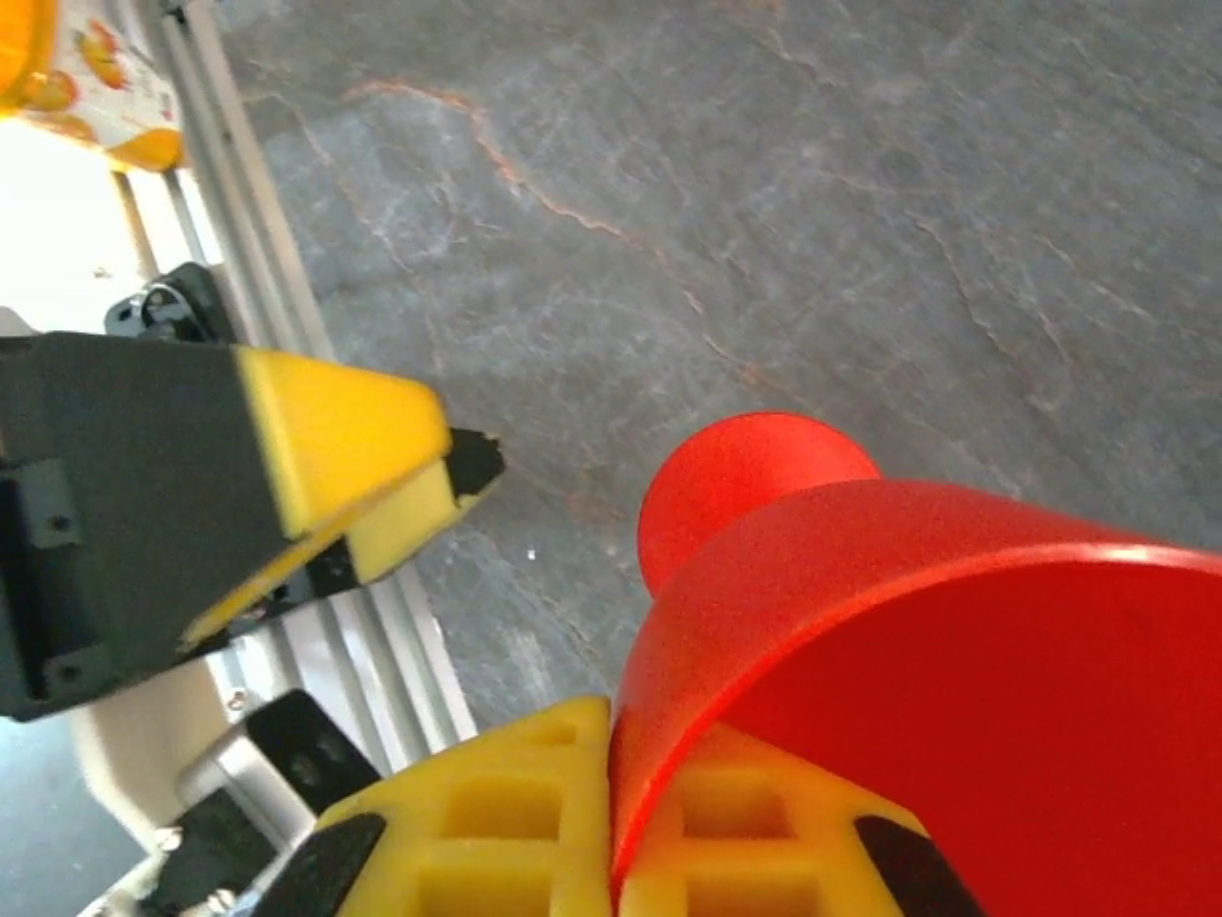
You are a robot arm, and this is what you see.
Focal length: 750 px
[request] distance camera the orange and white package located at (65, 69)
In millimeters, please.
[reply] Depth: 345 mm.
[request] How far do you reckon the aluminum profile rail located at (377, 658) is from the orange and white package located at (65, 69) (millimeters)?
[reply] I'd say 314 mm.
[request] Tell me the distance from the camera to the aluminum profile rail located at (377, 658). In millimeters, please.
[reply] Roughly 371 mm.
